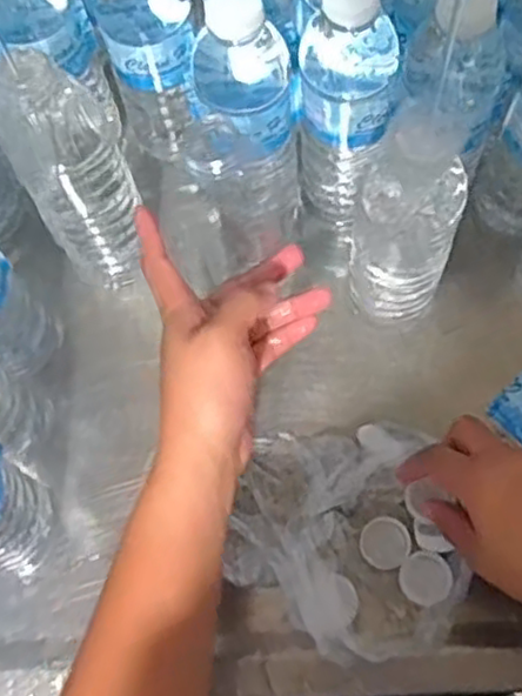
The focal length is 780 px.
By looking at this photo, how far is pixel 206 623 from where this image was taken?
0.378m

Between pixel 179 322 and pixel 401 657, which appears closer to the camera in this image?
pixel 179 322

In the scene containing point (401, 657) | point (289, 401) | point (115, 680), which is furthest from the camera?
point (289, 401)

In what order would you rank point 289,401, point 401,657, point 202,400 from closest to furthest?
point 202,400, point 401,657, point 289,401

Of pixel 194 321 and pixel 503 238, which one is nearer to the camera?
pixel 194 321

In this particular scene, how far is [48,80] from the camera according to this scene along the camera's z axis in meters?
0.495

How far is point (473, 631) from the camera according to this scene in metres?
0.480

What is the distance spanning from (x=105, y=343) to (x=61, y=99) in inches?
6.85

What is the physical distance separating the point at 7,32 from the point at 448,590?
0.438 m

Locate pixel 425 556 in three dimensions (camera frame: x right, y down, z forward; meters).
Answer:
(0.102, 0.129, 0.492)

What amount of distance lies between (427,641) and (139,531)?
8.16 inches

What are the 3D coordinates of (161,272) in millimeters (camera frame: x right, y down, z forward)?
(-55, -42, 432)

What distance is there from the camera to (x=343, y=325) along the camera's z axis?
55.5 cm

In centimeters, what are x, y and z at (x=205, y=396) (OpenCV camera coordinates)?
(-2.7, 2.3, 38.4)

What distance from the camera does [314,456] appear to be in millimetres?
519

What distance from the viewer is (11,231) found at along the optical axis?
559 millimetres

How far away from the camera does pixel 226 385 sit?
1.258 ft

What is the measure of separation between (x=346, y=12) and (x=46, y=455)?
13.36 inches

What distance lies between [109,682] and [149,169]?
13.87 inches

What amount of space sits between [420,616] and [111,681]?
0.692 feet

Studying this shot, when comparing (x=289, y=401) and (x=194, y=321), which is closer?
(x=194, y=321)

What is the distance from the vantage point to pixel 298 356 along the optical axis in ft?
1.805

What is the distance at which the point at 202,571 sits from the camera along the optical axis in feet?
1.242
